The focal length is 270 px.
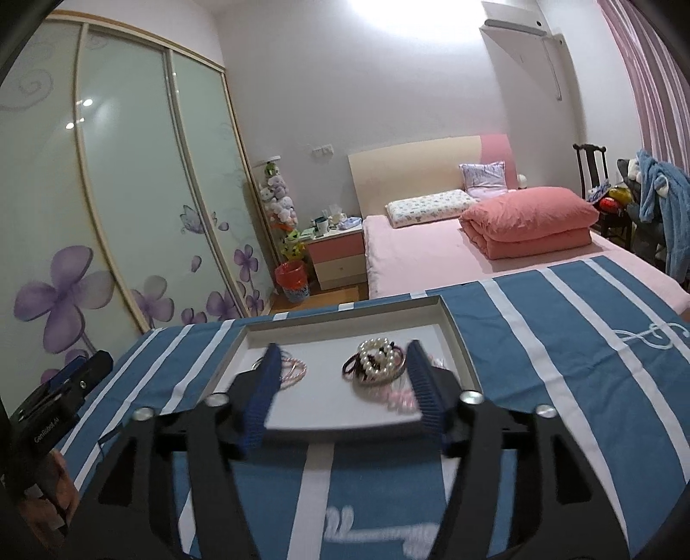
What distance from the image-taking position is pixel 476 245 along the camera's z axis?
1270 millimetres

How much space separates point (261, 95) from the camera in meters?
1.831

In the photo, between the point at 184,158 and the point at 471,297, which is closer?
the point at 471,297

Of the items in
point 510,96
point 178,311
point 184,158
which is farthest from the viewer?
point 510,96

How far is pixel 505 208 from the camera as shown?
104.9 centimetres

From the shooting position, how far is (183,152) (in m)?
1.262

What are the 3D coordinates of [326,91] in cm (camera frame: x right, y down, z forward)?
(-15.7, -156.7, 181.0)

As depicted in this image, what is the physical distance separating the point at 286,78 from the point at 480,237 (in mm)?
1997

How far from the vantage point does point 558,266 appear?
0.395m

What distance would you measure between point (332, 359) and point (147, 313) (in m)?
1.019

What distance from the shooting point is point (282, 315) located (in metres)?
0.495

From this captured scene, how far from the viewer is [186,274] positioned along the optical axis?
4.086ft

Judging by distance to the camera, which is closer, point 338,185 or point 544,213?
point 544,213

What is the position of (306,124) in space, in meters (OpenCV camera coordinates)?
(-0.325, -1.302, 1.949)

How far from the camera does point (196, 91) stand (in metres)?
1.337

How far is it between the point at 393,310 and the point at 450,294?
11.3 cm

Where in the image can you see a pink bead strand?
[293, 371]

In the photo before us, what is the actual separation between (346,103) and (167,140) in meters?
1.426
